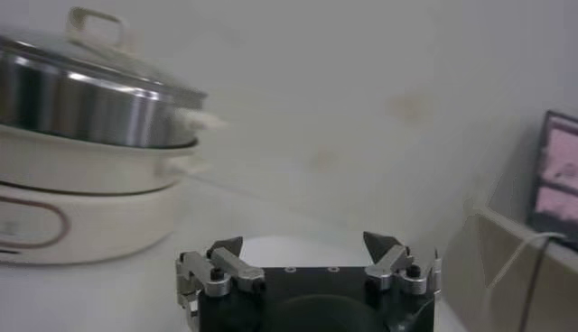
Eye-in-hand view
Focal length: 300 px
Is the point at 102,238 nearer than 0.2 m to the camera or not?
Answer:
No.
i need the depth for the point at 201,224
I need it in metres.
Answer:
The depth is 0.52 m.
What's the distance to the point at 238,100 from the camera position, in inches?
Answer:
Around 28 in.
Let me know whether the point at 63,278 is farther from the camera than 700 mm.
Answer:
No.
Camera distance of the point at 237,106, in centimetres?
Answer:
72 cm from the camera.
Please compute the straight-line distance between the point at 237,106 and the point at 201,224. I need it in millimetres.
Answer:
Estimated: 322 mm.
